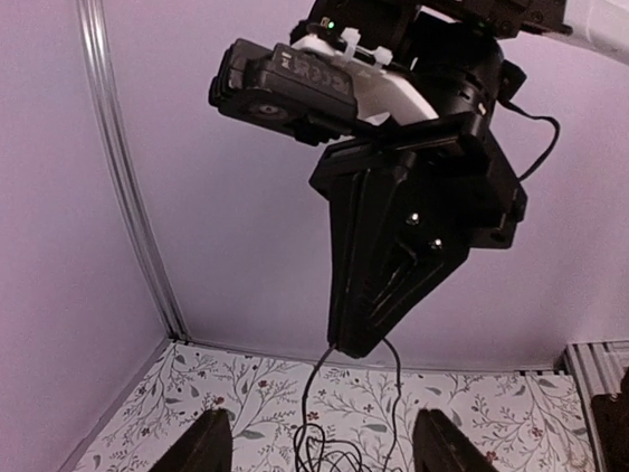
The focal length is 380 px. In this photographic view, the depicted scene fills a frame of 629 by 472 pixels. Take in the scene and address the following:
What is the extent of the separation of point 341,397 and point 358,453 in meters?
0.102

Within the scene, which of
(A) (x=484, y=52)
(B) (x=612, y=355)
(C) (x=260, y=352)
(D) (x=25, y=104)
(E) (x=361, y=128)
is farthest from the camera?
(C) (x=260, y=352)

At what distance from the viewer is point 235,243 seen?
23.69 inches

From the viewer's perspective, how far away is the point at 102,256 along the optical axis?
560mm

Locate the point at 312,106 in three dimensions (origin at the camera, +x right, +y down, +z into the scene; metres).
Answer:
(-0.001, -0.046, 0.131)

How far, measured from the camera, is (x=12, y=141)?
0.386 metres

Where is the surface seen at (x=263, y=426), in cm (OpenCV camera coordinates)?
(-7.3, 26.7, 48.6)

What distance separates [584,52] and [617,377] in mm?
471

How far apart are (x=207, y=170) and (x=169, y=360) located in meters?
0.344

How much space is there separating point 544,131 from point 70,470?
79.9 centimetres

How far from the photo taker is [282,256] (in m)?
0.588

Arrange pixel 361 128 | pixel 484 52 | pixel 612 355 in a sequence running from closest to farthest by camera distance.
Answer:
1. pixel 361 128
2. pixel 484 52
3. pixel 612 355

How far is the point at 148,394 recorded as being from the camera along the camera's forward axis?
1.822 feet

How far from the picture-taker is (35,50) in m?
0.395

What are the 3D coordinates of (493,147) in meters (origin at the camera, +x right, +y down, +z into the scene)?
(0.075, -0.037, 0.145)

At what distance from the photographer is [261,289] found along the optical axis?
630mm

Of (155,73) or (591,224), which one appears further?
(155,73)

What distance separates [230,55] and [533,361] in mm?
646

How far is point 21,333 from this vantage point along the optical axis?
40.2 cm

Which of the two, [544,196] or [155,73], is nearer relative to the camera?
[544,196]

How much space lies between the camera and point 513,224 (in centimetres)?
16.3

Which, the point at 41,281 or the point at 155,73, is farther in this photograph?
the point at 155,73

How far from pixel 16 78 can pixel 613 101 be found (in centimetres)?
77.9
